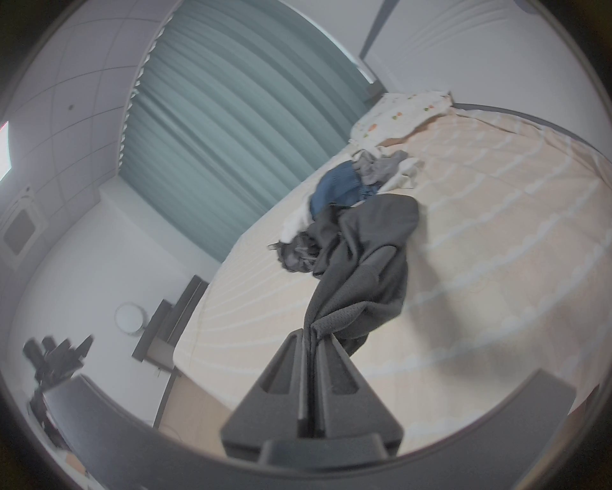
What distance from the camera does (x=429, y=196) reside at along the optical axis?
0.923ft

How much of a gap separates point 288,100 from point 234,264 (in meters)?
1.472

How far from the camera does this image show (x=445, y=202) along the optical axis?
0.801 ft

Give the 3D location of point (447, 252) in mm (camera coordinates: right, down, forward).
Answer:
(208, 10, 196)

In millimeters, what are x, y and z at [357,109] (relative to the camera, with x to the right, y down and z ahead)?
(459, -1183, 1161)

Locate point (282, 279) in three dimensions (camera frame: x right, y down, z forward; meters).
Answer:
(-0.069, 0.107, 0.503)

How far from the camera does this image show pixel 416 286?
20.6cm

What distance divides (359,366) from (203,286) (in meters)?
3.043

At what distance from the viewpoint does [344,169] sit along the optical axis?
41.9cm

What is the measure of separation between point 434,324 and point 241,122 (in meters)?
1.922

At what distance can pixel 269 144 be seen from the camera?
146.9 cm

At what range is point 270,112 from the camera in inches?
49.47

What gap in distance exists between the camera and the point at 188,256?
2.520 meters

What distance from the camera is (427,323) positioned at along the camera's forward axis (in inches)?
6.43

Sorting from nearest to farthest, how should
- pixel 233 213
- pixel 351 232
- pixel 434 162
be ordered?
pixel 351 232 → pixel 434 162 → pixel 233 213

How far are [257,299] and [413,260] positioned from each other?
0.486 m

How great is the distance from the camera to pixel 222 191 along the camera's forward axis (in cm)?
189.2

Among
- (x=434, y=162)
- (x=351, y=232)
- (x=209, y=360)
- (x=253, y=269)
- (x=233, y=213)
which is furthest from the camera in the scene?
(x=233, y=213)

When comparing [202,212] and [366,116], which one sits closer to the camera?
[366,116]

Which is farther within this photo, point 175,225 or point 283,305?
point 175,225

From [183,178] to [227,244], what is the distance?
121.5 centimetres

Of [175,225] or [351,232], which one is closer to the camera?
[351,232]

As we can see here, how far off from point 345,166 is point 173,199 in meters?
2.742
